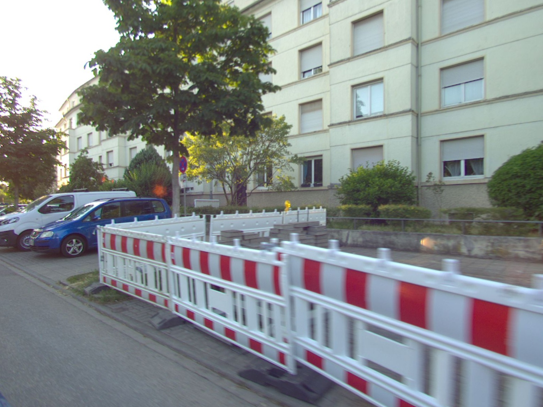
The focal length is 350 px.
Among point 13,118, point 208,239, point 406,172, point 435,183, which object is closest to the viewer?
point 208,239

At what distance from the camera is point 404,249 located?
9.13m

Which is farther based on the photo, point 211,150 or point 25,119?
point 25,119

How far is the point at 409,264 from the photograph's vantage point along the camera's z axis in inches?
281

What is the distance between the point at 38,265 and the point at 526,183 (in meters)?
12.2

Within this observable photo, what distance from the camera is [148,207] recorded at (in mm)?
11490

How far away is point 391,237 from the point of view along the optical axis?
9398 mm

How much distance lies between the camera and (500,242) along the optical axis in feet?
25.5

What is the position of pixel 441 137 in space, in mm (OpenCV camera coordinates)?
(7138, -2687, 15142)

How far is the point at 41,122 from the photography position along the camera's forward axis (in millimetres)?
18916

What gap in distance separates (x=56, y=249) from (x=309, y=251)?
7.19m

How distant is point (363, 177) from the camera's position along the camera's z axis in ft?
44.1

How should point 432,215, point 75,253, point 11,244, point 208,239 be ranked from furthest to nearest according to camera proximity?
point 11,244 → point 75,253 → point 432,215 → point 208,239

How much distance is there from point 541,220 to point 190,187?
22.4 meters

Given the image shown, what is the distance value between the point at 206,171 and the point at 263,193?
23.7ft

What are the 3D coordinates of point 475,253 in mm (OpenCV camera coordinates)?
(4556, 1084, 8076)

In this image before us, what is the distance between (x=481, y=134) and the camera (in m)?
14.3

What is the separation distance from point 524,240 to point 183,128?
296 inches

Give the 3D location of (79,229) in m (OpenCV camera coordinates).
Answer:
(-5.45, 0.73, 9.79)

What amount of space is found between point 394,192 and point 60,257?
11.1 meters

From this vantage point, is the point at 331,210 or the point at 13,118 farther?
the point at 13,118

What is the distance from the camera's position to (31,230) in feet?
32.6

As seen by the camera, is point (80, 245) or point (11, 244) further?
point (11, 244)
